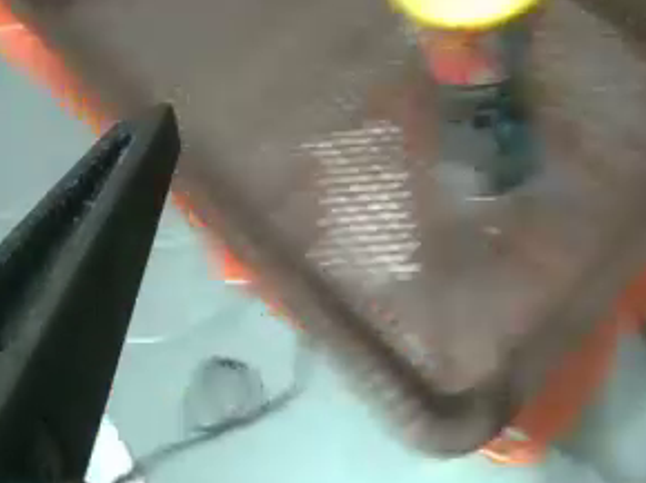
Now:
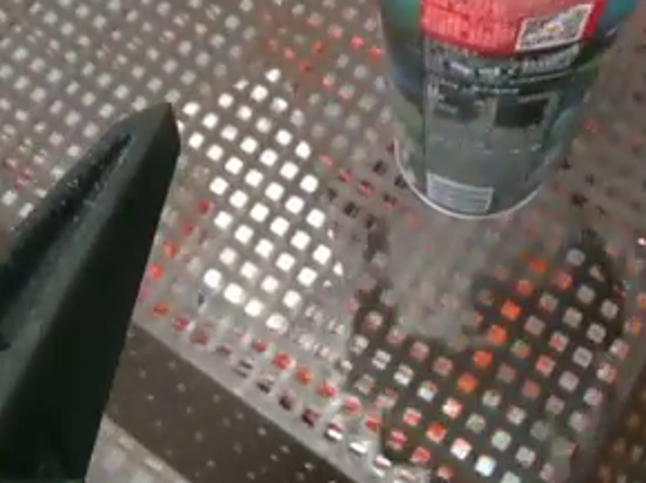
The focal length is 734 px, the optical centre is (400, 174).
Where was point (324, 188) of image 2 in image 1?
[407, 180]
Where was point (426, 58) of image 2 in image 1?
[440, 92]
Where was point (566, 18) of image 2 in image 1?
[496, 84]
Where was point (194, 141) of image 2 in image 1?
[340, 143]
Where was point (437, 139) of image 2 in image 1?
[458, 145]
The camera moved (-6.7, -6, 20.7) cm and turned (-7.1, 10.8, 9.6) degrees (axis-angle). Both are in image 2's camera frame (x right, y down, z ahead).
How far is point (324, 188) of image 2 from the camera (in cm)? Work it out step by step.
Match in image 1: (407, 180)
Lens distortion: small
With the camera's turn undone = (407, 180) rotated by (7.1, -10.8, -9.6) degrees = (260, 99)
Parallax in y = 99 - 188 = -89 px
Pixels from centre = 99 - 174 = -75 px
Depth = (focal length * move down - pixels from centre * move ahead) / parallax = (734 * (-6) - (-75) * 20.7) / (-89) = (-4404 - (-1552.5)) / (-89) = -2851.5 / (-89) = 32.0 cm
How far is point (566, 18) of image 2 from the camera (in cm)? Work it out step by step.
Match in image 1: (496, 84)
Lens distortion: small
With the camera's turn undone = (496, 84) rotated by (7.1, -10.8, -9.6) degrees = (334, -13)
Parallax in x = 334 - 566 = -232 px
Pixels from centre = 334 - 400 = -66 px
Depth = (focal length * move right - pixels from centre * move ahead) / parallax = (734 * (-6.7) - (-66) * 20.7) / (-232) = (-4917.8 - (-1366.2)) / (-232) = -3551.6 / (-232) = 15.3 cm
